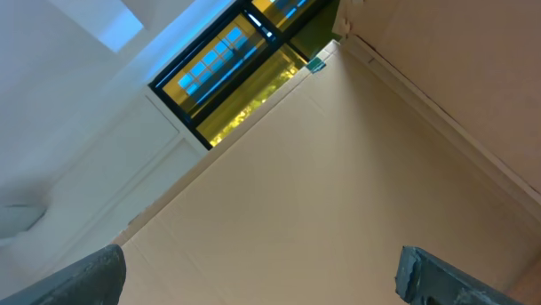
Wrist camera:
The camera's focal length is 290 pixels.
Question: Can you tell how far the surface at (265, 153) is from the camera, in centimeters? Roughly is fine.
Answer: 80

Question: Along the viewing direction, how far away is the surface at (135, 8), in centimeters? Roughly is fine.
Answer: 175

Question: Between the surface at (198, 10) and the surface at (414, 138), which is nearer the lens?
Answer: surface at (414, 138)

